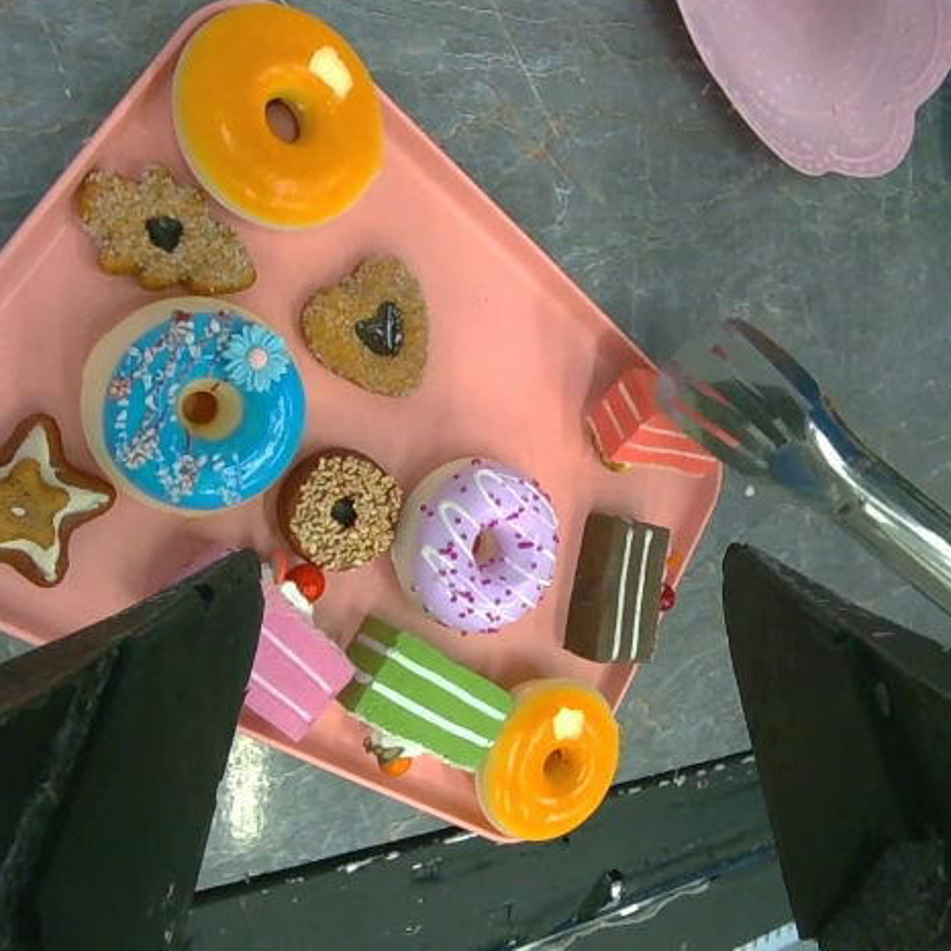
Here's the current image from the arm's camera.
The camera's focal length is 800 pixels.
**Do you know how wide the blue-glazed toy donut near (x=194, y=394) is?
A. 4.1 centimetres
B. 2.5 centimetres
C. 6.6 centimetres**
C

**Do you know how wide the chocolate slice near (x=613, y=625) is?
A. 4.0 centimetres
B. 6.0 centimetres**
A

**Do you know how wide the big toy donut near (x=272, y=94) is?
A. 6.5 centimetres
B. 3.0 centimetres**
A

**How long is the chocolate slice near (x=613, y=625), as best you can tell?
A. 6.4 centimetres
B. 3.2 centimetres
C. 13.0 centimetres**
A

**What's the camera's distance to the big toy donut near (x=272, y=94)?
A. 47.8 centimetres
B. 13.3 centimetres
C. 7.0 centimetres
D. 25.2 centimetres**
D

